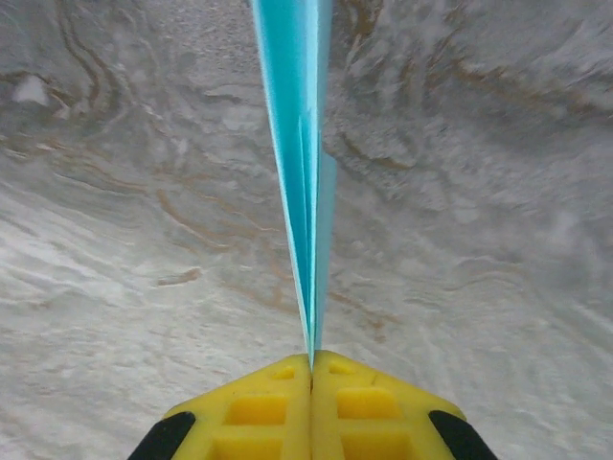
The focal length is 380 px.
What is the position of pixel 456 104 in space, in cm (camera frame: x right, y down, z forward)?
(7.7, -6.5, 19.2)

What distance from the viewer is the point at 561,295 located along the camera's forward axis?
174 millimetres

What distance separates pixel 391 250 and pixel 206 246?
0.313 feet

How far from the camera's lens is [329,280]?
0.614 feet

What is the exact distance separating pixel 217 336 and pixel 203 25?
175 millimetres

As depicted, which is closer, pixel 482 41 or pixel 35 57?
pixel 482 41

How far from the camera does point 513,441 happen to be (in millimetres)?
168

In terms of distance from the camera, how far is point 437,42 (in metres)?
0.20

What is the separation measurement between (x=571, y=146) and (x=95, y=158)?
0.25 m

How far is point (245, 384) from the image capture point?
74 mm

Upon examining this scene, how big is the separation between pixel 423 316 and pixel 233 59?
17.2 centimetres

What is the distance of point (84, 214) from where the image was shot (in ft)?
0.68

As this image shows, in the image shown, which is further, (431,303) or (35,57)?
(35,57)

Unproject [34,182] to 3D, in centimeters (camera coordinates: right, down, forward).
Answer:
(-15.8, -2.8, 21.4)

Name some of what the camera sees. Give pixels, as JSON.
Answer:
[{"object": "folded light cyan-blue paper sheet", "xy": [299, 144]}]

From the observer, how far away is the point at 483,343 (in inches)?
6.89

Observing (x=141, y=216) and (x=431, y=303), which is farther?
(x=141, y=216)

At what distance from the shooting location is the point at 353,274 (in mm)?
186
